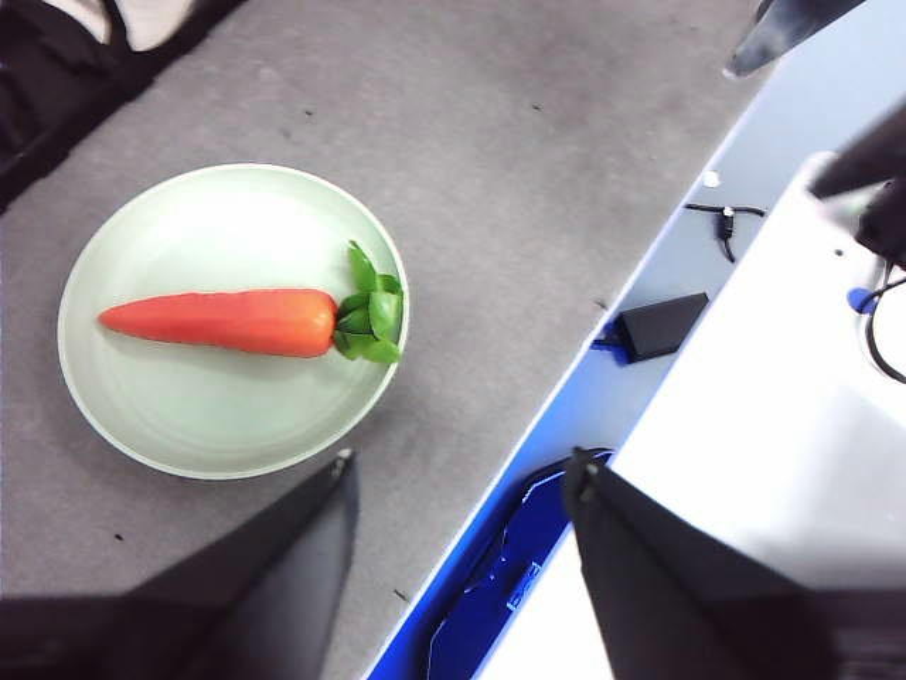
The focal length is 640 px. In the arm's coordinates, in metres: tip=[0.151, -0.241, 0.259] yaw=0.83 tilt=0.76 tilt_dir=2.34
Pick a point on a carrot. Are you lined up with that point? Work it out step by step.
Carrot: pixel (225, 322)
Going straight down, the gripper lands at: (439, 562)
Error right in the image: about -0.125 m
Error up in the image: about 0.129 m
Image right, in the arm's axes = (cos(yaw), sin(yaw)) = (cos(0.83), sin(0.83)) = (0.675, 0.738)
Image up, in the arm's axes = (-sin(yaw), cos(yaw)) = (-0.738, 0.675)
Move = error right * image right + error up * image up = -0.125 * (0.675, 0.738) + 0.129 * (-0.738, 0.675) = (-0.180, -0.005) m
Target = tip + move = (0.151, -0.241) + (-0.180, -0.005) = (-0.029, -0.246) m
Length of the move = sqrt((-0.180)^2 + (-0.005)^2) = 0.180 m
Lined up (within 0.02 m)? 0.180 >= 0.02, so no
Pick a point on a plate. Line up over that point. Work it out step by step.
Plate: pixel (214, 411)
Going straight down, the gripper lands at: (439, 562)
Error right in the image: about -0.134 m
Error up in the image: about 0.085 m
Image right, in the arm's axes = (cos(yaw), sin(yaw)) = (cos(0.83), sin(0.83)) = (0.675, 0.738)
Image up, in the arm's axes = (-sin(yaw), cos(yaw)) = (-0.738, 0.675)
Move = error right * image right + error up * image up = -0.134 * (0.675, 0.738) + 0.085 * (-0.738, 0.675) = (-0.153, -0.042) m
Target = tip + move = (0.151, -0.241) + (-0.153, -0.042) = (-0.002, -0.283) m
Length of the move = sqrt((-0.153)^2 + (-0.042)^2) = 0.159 m
Lined up before moving (within 0.02 m)? 0.159 >= 0.02, so no
